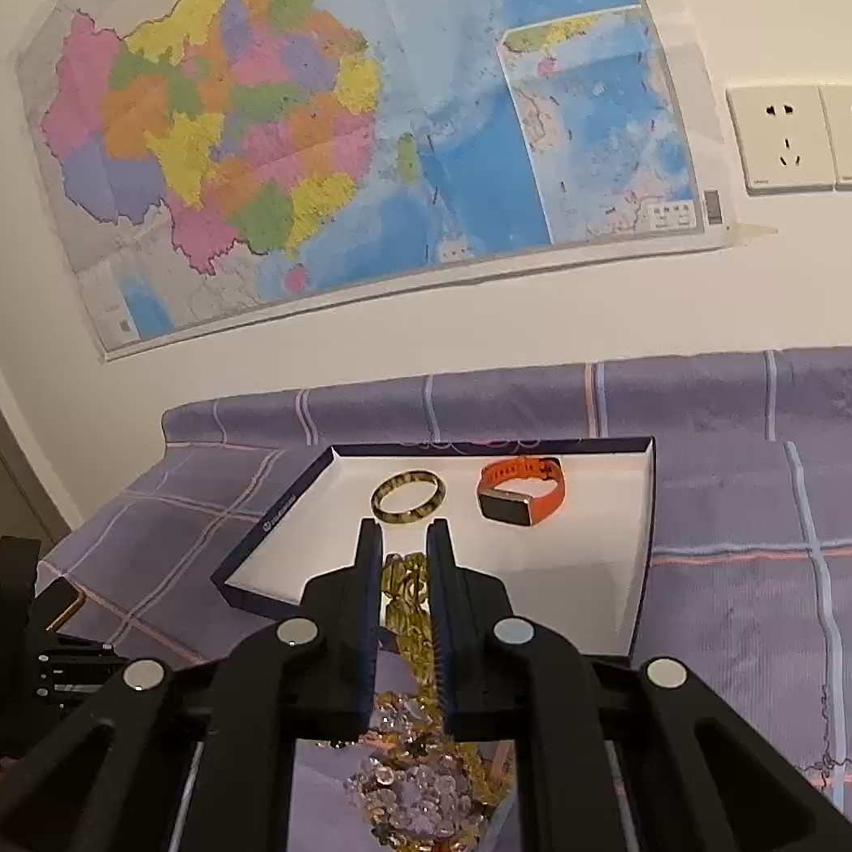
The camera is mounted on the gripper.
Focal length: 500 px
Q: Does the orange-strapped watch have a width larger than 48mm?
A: Yes.
